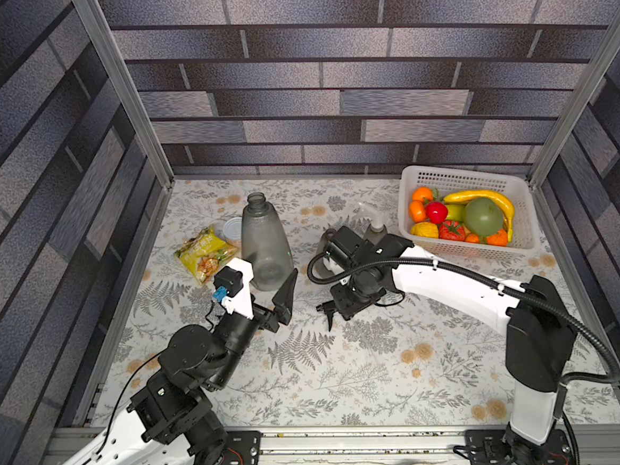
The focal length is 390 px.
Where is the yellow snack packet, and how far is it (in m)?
(203, 254), 1.005 m
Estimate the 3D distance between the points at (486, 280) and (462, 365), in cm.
43.9
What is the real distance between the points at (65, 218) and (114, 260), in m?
0.218
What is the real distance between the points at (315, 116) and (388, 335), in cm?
62.7
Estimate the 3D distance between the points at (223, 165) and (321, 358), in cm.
69.0
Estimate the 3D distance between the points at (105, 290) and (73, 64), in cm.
52.1
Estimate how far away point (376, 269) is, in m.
0.605
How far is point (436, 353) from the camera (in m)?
0.885
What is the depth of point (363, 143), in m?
1.178
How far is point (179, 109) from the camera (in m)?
1.082
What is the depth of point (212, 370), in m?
0.510
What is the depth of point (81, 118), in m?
0.856
